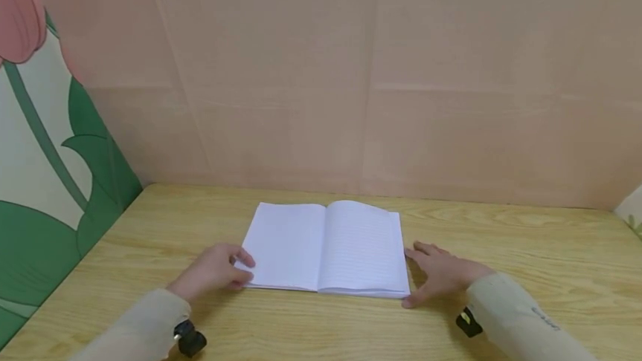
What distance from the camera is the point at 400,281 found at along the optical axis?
579mm

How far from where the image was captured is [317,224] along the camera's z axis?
680mm

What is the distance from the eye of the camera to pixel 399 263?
0.61m

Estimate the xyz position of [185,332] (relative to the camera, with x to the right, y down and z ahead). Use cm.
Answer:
(-16.5, 20.7, 43.6)

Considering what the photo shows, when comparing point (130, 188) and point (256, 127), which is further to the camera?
point (130, 188)

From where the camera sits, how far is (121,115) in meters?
0.66

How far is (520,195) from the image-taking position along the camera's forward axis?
2.458ft

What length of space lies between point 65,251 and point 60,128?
225mm

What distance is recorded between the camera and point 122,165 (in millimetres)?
738

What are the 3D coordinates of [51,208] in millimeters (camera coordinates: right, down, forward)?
(-422, 49, 550)

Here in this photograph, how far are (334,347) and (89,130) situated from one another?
0.57 meters

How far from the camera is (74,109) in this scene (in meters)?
0.58

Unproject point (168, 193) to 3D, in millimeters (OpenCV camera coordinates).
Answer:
(-338, 31, 776)

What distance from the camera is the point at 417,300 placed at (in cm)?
53.7

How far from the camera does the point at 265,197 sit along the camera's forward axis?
0.76 metres

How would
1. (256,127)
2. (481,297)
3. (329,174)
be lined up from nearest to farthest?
(481,297) → (256,127) → (329,174)

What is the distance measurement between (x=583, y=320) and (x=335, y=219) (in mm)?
419

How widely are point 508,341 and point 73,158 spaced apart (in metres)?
0.69

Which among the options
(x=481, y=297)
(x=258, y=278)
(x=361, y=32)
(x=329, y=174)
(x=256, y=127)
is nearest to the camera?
(x=481, y=297)

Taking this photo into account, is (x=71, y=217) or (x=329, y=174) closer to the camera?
(x=71, y=217)

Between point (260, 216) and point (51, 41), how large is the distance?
0.46 m

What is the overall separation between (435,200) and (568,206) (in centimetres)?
27.6
